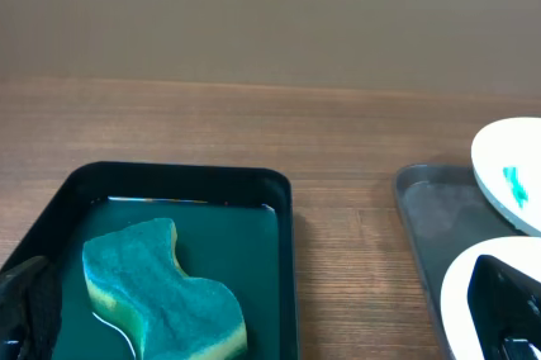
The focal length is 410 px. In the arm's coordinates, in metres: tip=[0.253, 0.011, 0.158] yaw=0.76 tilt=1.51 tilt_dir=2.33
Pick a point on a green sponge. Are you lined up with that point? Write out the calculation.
Green sponge: pixel (176, 313)
Spot straight below the gripper: below the image
Offset right in the image ≈ -0.046 m
Offset up in the image ≈ 0.092 m
Image right, in the arm's axes = (cos(yaw), sin(yaw)) = (cos(0.76), sin(0.76)) = (0.725, 0.689)
Image up, in the arm's axes = (-sin(yaw), cos(yaw)) = (-0.689, 0.725)
Move = offset right × image right + offset up × image up = -0.046 × (0.725, 0.689) + 0.092 × (-0.689, 0.725) = (-0.097, 0.035) m
Goal = tip + move = (0.253, 0.011) + (-0.097, 0.035) = (0.156, 0.046) m
Length of the move = √((-0.097)² + 0.035²) = 0.103 m
Lined up (within 0.02 m)? 0.103 ≥ 0.02, so no
